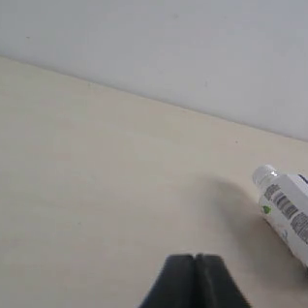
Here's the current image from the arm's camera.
Can you tell if the spot at [77, 33] is closer to the camera than the spot at [17, 150]? Write 1 for yes and 0 for no.

0

Can you tell if the spot at [93, 254] is closer to the camera than the spot at [264, 206]? Write 1 for yes and 0 for no.

1

Can you tell if the spot at [82, 56] is closer to the camera than the spot at [279, 280]? Write 1 for yes and 0 for no.

0

